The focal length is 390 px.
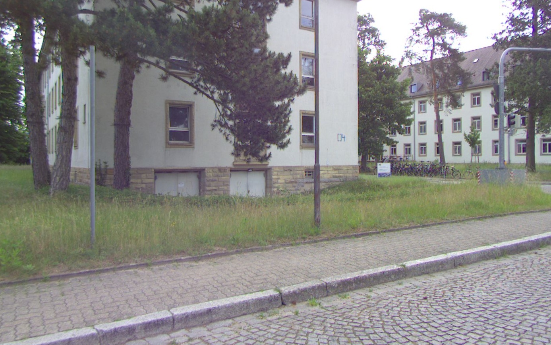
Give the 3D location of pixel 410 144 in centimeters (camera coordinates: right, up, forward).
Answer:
(2322, 479, 7001)

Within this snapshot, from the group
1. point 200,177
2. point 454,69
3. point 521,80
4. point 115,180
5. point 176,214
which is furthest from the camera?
point 454,69

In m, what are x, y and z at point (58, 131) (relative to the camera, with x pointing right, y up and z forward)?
(-6.79, 1.21, 11.67)

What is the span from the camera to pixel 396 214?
919 centimetres

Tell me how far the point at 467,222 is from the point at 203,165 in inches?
538

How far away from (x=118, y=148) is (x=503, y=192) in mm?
12631

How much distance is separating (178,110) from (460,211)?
17.0m

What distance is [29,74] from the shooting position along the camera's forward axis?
12.8 metres

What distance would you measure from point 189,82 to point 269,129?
233 inches

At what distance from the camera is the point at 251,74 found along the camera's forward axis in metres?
10.0

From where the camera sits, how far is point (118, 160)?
14.0m

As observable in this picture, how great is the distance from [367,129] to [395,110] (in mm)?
3252

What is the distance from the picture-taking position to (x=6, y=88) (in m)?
42.7

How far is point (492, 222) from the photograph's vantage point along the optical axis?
9.06 meters

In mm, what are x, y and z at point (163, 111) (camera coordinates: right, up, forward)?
(-5535, 2862, 18729)

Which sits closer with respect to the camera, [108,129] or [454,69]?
[108,129]

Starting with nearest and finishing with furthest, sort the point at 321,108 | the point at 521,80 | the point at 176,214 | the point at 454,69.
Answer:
the point at 176,214 → the point at 321,108 → the point at 521,80 → the point at 454,69

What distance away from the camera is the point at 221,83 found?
11.1 m

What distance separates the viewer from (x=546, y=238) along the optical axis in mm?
8279

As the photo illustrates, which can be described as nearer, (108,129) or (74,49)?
(74,49)

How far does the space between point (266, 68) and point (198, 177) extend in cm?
1154

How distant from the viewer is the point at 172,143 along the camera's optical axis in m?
19.1

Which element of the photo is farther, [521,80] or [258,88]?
[521,80]
